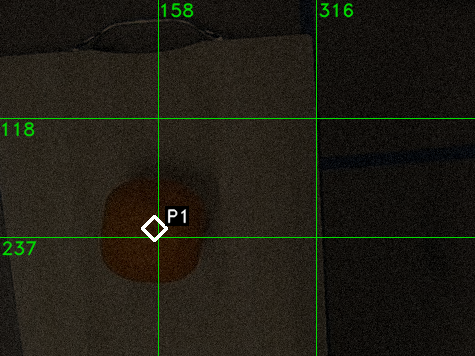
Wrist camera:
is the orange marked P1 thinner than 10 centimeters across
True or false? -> true
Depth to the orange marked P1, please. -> 41.9 centimeters
